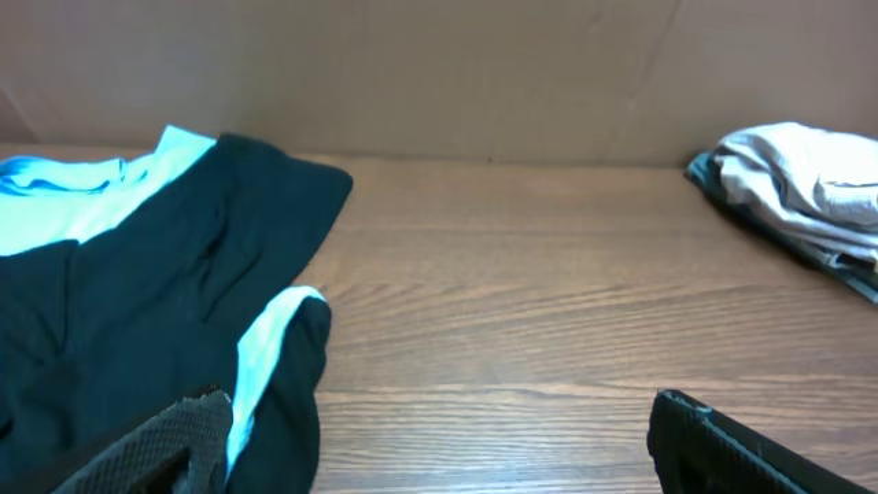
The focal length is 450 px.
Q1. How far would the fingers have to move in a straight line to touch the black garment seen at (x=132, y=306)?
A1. About 14.9 in.

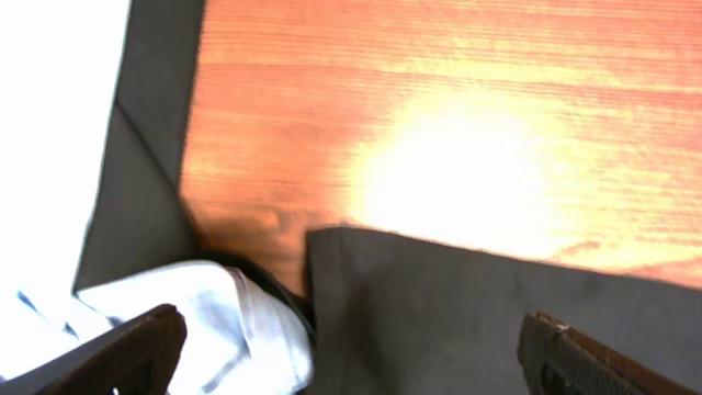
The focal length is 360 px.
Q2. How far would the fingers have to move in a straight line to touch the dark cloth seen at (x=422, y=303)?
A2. About 4.7 in.

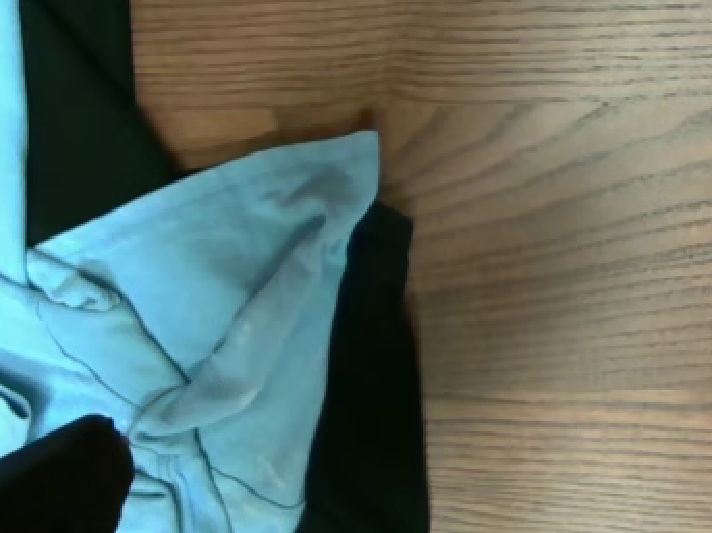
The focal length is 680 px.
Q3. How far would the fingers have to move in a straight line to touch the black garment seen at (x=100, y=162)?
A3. About 8.9 in.

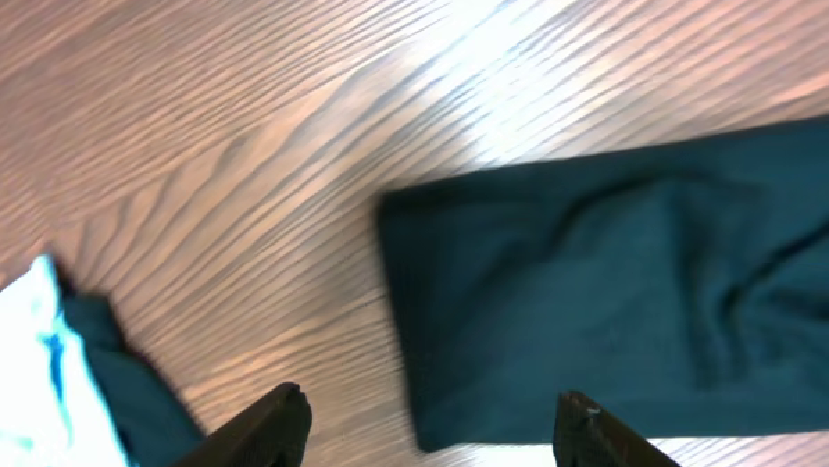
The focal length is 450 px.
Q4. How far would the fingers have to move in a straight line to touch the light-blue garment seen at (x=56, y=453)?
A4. About 12.9 in.

